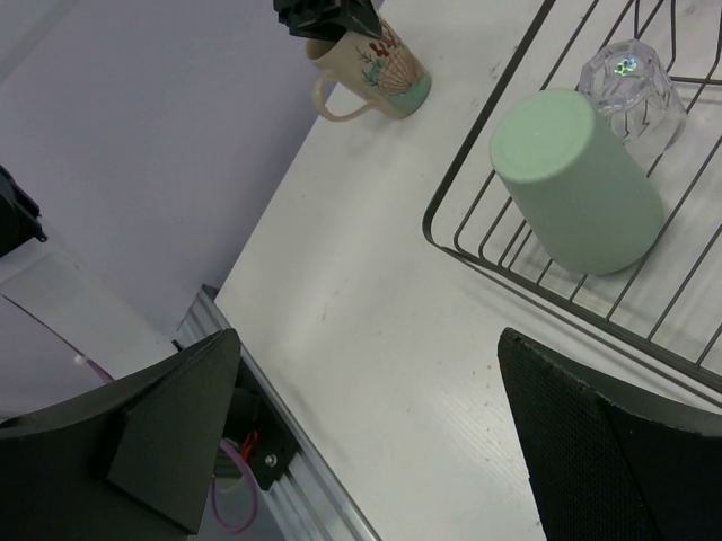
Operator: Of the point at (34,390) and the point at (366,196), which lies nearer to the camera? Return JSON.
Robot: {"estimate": "point at (366,196)"}
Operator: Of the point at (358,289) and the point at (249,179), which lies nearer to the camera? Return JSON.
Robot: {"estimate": "point at (358,289)"}
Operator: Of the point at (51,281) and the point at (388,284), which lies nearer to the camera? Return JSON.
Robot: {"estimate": "point at (51,281)"}
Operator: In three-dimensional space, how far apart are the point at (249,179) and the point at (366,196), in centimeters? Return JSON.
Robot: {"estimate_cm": 26.6}
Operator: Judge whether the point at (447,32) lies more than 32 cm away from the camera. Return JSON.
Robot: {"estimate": true}
